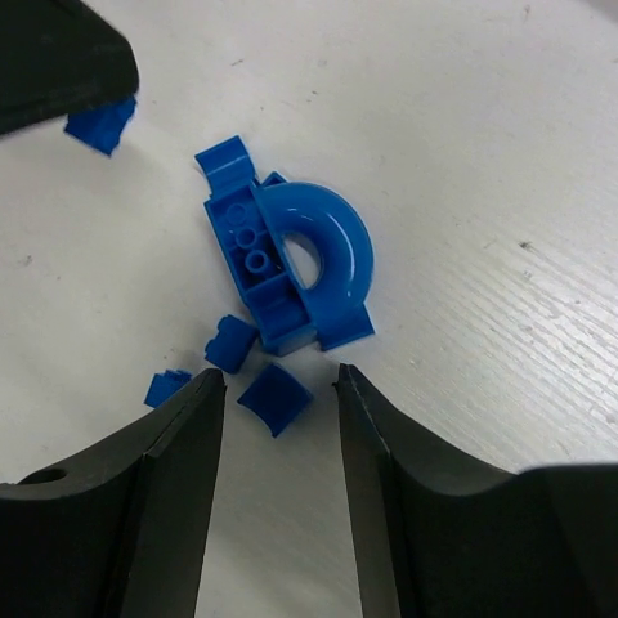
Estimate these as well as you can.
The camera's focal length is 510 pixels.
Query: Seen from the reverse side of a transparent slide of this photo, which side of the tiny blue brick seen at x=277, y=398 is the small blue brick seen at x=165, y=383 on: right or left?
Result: right
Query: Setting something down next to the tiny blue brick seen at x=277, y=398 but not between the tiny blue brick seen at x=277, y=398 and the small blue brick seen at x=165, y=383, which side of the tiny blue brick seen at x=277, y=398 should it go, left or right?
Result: right
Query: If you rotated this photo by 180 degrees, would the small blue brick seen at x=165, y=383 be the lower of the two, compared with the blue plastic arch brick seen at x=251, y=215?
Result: no
